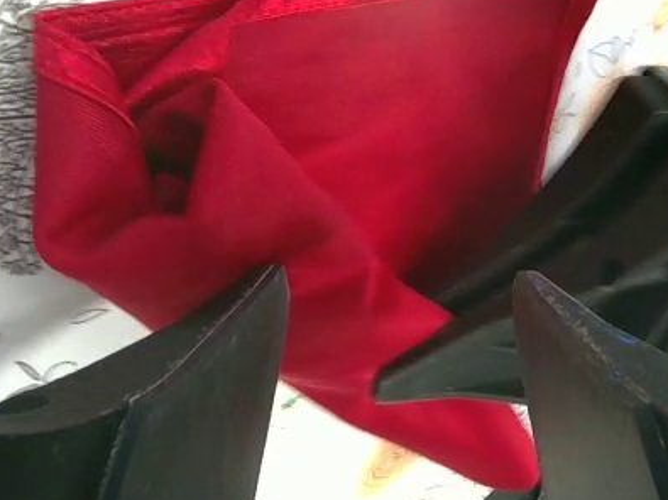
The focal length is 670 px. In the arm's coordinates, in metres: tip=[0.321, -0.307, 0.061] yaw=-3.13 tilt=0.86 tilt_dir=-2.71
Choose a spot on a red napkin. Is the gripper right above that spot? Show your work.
Red napkin: at (339, 122)
Spot straight below the gripper: (333, 245)
Gap right in the picture ~ 0.019 m
Gap up in the picture ~ 0.020 m
Picture right, in the arm's axes = (cos(yaw), sin(yaw)) = (cos(-3.13), sin(-3.13)) = (-1.000, -0.012)
Picture up, in the arm's axes = (-sin(yaw), cos(yaw)) = (0.012, -1.000)
Move = gap right * picture right + gap up * picture up = 0.019 * (-1.000, -0.012) + 0.020 * (0.012, -1.000) = (-0.019, -0.020) m
New position = tip + move = (0.321, -0.307) + (-0.019, -0.020) = (0.302, -0.327) m
Distance to move = sqrt((-0.019)**2 + (-0.020)**2) = 0.028 m
Lined up (within 0.02 m)? 0.028 >= 0.02, so no
